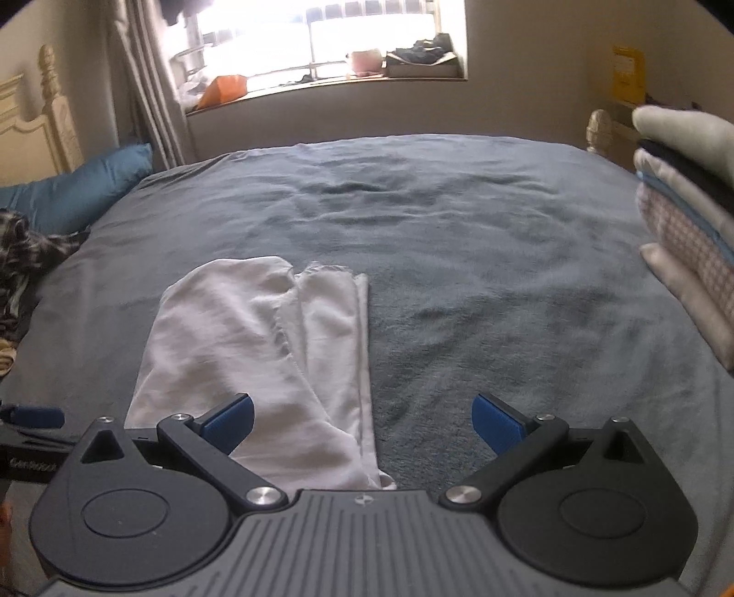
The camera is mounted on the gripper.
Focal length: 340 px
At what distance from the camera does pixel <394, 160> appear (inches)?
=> Approx. 26.5 in.
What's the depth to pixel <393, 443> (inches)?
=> Approx. 9.0 in.
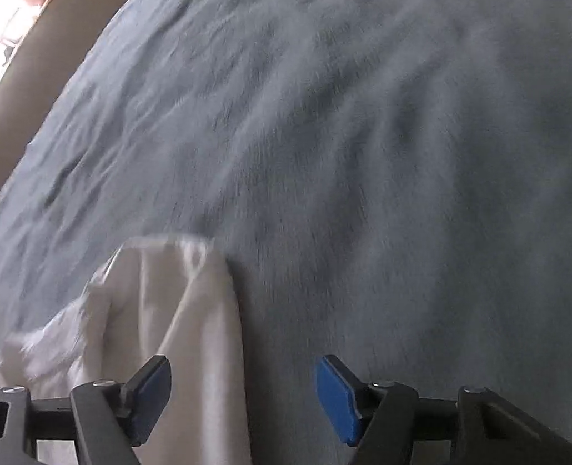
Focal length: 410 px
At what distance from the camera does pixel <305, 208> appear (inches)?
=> Approx. 7.8 in.
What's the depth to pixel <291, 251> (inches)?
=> Approx. 7.6 in.
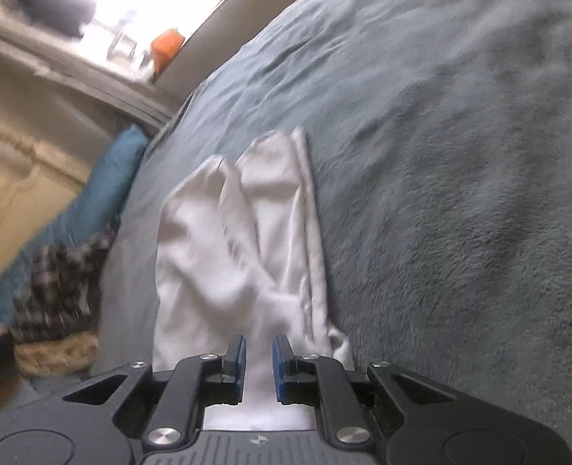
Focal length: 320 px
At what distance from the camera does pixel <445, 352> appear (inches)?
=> Approx. 5.2 in.
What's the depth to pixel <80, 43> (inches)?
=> Approx. 56.3 in.
